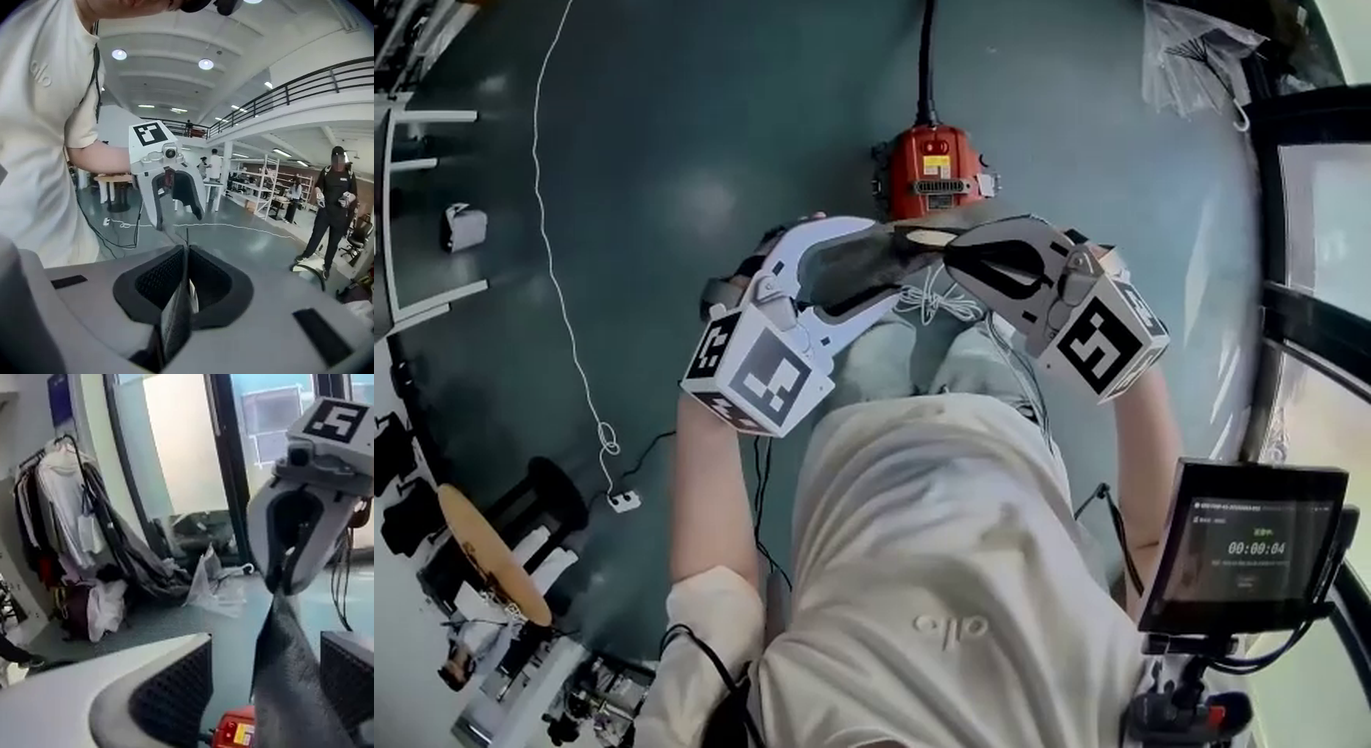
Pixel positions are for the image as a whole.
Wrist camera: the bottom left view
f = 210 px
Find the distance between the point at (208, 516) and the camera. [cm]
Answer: 203.4 centimetres from the camera.
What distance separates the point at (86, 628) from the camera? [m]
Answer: I'd estimate 1.790 metres.
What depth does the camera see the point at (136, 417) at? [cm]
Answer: Around 166.4 centimetres.
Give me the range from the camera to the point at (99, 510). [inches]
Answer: I'd say 62.2 inches.
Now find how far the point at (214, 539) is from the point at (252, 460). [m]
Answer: About 0.927 metres, straight-line.
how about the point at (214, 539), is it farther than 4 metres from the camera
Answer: No
